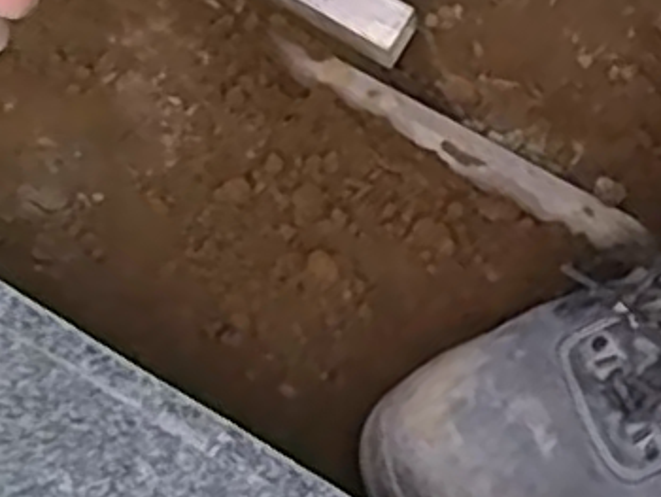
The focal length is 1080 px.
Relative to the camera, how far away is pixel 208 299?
1.643 ft

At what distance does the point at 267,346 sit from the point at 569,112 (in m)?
0.205

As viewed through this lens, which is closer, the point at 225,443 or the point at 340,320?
the point at 225,443

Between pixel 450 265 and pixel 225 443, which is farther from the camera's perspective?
pixel 450 265

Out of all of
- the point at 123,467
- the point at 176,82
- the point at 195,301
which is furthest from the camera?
the point at 176,82

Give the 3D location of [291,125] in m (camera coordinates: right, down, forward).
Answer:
(-0.020, -0.062, 0.543)

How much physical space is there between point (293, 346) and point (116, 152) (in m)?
0.134

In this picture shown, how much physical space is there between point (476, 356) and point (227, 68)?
0.675 ft

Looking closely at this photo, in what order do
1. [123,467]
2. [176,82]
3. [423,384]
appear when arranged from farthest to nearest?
[176,82]
[423,384]
[123,467]

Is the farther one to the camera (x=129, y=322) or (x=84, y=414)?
(x=129, y=322)

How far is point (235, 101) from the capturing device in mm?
549

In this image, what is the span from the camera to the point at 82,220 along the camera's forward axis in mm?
515

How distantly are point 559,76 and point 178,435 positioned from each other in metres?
0.306

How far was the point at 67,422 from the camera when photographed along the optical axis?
366 mm

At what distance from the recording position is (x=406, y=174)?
54.0 centimetres

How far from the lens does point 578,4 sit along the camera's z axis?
1.873ft

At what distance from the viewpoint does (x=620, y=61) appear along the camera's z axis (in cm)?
56.7

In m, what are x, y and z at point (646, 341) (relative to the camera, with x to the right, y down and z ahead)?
(0.127, 0.037, 0.439)

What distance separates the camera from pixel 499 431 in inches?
17.26

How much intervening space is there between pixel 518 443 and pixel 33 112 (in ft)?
0.944

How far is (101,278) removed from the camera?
505 mm

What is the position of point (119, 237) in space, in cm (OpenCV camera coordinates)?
(-10.1, -0.5, 51.4)

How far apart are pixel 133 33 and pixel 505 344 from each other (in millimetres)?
258
